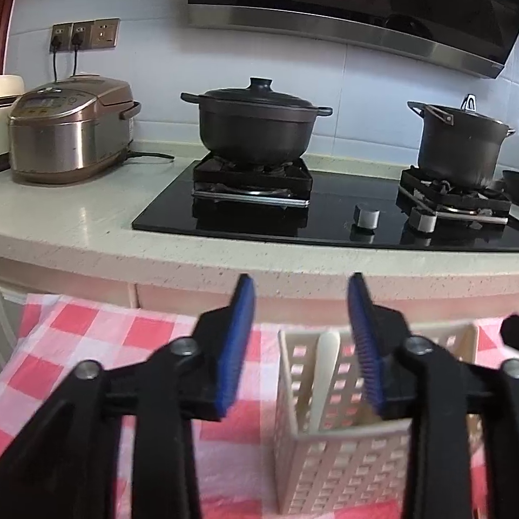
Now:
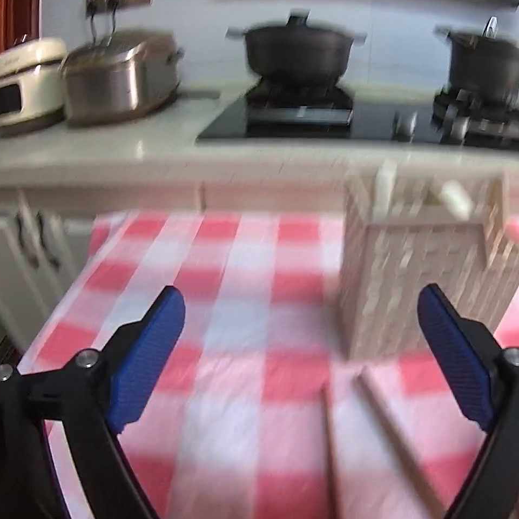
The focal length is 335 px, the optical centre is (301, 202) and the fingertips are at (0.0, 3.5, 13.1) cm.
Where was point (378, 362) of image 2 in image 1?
[314, 516]
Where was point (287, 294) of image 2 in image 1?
[220, 427]
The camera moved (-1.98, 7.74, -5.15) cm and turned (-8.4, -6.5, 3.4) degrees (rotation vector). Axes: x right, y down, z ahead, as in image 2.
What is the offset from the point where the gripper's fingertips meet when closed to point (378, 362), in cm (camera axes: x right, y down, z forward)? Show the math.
In image 1: (314, 516)
Lens distortion: too large to triangulate
Depth ≈ 25.7 cm
Right of the camera ≈ 6.6 cm
Down from the camera ≈ 13.7 cm
From the fingertips = (right, down, depth) − fingertips = (6.6, 13.7, 25.7) − (0.0, 3.5, 13.1) = (6.6, 10.2, 12.6) cm
Would the fingertips close on that exact spot? no
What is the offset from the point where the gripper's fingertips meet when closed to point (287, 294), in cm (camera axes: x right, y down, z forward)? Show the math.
In image 1: (220, 427)
Lens distortion: too large to triangulate
Depth ≈ 34.0 cm
Right of the camera ≈ -1.6 cm
Down from the camera ≈ 9.7 cm
From the fingertips = (right, down, depth) − fingertips = (-1.6, 9.7, 34.0) − (0.0, 3.5, 13.1) = (-1.6, 6.2, 20.9) cm
Would the fingertips close on that exact spot? no
